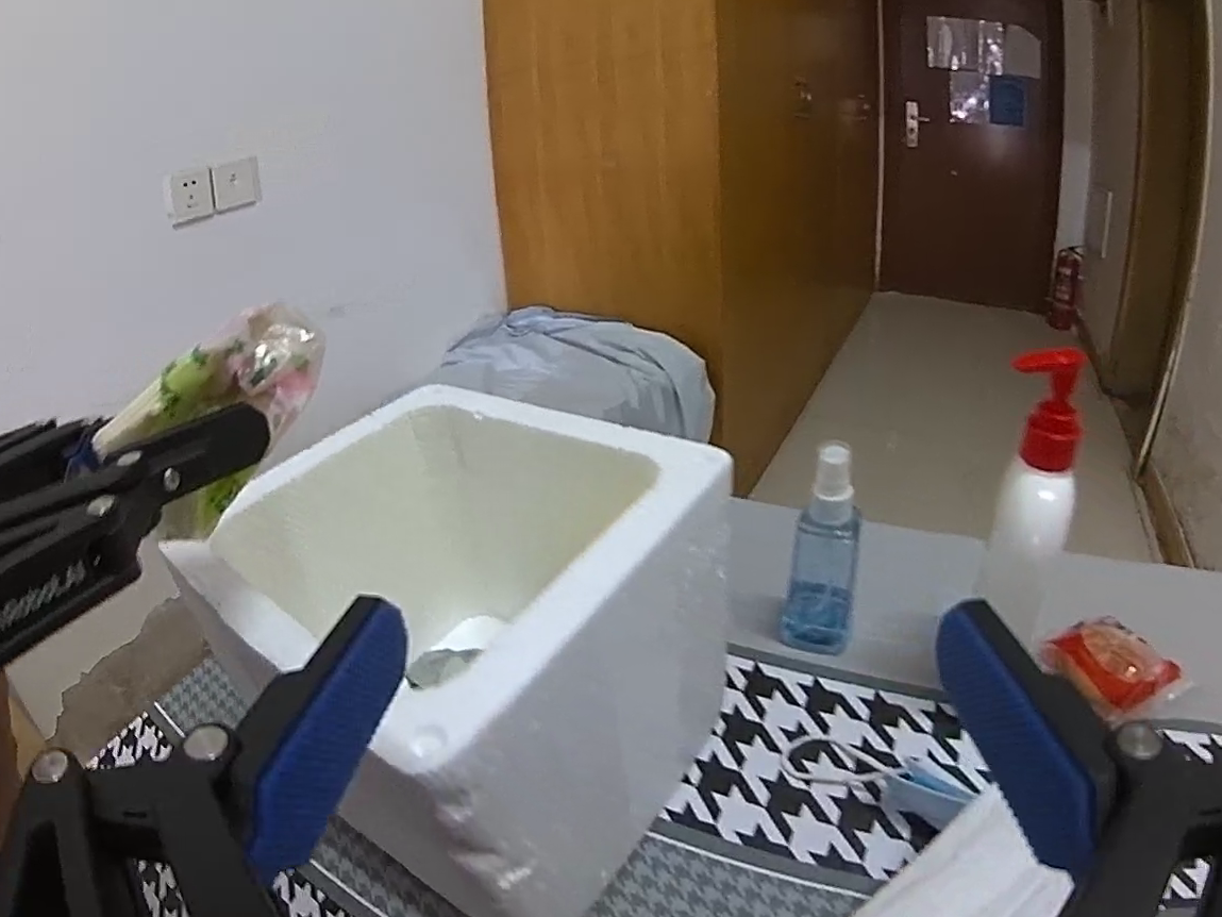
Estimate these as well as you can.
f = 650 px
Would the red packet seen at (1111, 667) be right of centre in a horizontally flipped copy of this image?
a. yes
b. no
b
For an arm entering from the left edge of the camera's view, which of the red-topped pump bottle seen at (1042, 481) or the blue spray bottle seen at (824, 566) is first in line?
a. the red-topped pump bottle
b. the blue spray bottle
b
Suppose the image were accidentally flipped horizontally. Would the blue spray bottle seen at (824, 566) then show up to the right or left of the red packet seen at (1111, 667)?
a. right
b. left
a
